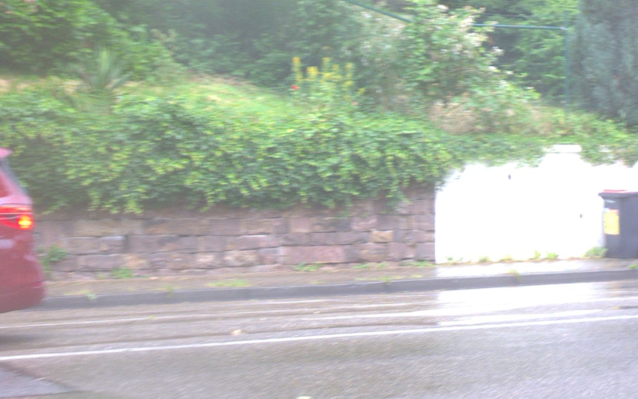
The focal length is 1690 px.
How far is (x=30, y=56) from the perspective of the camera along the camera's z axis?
25.1 meters

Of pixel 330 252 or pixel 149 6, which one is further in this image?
pixel 149 6

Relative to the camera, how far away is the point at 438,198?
24.2m

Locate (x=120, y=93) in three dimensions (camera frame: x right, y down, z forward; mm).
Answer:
(-2676, -1413, 22666)

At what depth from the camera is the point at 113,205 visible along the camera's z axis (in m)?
21.4

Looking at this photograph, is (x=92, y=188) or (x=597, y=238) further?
(x=597, y=238)

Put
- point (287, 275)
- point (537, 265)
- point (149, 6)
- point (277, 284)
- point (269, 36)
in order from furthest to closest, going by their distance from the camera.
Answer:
1. point (269, 36)
2. point (149, 6)
3. point (537, 265)
4. point (287, 275)
5. point (277, 284)

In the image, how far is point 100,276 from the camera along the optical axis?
2143 centimetres

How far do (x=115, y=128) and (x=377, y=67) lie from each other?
660cm

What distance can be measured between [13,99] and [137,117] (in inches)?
72.8

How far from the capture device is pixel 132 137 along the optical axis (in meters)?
21.3

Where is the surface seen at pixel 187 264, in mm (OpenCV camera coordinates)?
(-1723, 844, 22073)

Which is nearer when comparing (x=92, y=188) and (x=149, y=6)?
(x=92, y=188)

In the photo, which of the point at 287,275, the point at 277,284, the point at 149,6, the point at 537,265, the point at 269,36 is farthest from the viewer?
the point at 269,36

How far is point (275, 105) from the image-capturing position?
23.6 metres

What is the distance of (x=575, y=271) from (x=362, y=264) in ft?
12.6

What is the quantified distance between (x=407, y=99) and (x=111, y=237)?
236 inches

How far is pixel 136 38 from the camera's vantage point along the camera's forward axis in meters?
26.0

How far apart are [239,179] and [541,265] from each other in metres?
5.46

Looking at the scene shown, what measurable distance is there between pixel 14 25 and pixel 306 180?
5.30 m

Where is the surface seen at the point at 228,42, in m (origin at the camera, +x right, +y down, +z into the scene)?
(-1.49, -2.57, 27.81)

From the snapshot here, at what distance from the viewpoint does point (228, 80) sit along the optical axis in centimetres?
2732

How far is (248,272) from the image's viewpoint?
22547 millimetres
